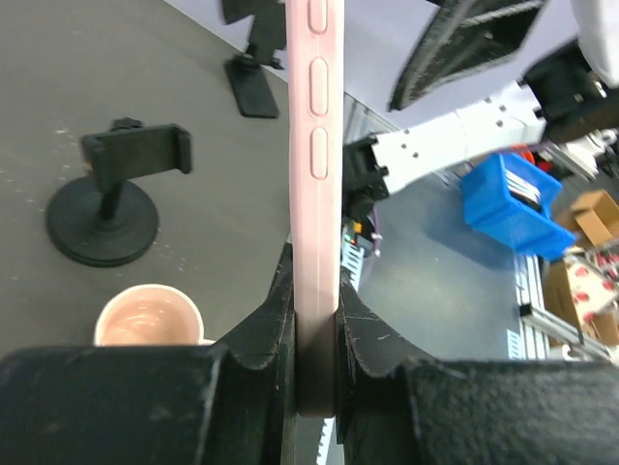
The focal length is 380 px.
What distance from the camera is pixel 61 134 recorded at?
448mm

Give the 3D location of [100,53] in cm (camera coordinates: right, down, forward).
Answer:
(-30.0, -25.0, 52.2)

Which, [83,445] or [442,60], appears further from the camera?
[442,60]

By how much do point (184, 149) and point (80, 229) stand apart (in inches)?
7.66

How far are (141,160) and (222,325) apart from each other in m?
0.24

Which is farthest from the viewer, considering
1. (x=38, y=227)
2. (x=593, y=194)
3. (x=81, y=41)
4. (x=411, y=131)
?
(x=593, y=194)

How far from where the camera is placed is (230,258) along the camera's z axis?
494 millimetres

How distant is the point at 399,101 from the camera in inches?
5.51

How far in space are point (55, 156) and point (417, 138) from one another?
43.0 centimetres

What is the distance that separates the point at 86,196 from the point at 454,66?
0.41 meters

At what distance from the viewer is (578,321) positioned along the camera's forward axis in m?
2.00

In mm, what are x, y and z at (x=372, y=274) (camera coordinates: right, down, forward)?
(93, 66, 606)

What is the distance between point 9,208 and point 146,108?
0.714ft

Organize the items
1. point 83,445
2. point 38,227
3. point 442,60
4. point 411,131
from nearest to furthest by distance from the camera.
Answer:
point 83,445, point 442,60, point 38,227, point 411,131

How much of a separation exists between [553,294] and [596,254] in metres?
0.81

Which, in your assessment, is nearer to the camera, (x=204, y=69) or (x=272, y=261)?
(x=272, y=261)

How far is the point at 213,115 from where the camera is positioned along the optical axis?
57.9 centimetres

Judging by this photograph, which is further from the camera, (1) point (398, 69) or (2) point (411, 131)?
(1) point (398, 69)

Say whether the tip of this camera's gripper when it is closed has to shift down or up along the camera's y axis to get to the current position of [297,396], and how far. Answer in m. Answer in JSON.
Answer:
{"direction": "down", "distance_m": 0.025}

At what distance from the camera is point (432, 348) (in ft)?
1.98

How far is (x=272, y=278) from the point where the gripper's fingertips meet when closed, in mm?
370

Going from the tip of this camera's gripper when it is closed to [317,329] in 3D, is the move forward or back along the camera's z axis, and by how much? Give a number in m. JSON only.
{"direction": "back", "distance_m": 0.050}

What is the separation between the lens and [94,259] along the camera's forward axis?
398mm

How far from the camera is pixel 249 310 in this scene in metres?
0.48

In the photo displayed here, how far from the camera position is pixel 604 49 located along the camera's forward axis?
33.8 centimetres

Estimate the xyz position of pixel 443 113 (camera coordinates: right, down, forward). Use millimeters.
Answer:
(263, -243, 768)

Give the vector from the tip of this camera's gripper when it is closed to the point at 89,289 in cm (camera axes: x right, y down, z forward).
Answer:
(-23.8, 4.0, 24.6)
